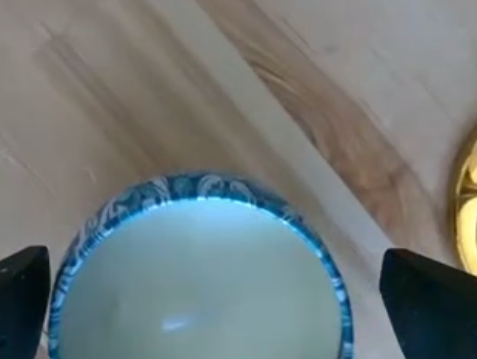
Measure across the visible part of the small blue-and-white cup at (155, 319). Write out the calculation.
Real size ≈ 6.1 cm
Opposite edges: (48, 319), (351, 319)
Apparent size = 351 − 48 = 303 px
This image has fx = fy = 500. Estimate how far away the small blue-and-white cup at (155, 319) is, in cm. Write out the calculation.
Depth = focal length × real size / apparent size = 500 × 6.1 / 303 = 10.1 cm
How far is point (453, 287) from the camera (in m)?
0.084
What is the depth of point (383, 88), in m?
0.124
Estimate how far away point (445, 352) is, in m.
0.086
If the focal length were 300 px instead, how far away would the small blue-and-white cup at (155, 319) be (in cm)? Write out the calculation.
Depth = focal length × real size / apparent size = 300 × 6.1 / 303 = 6.0 cm
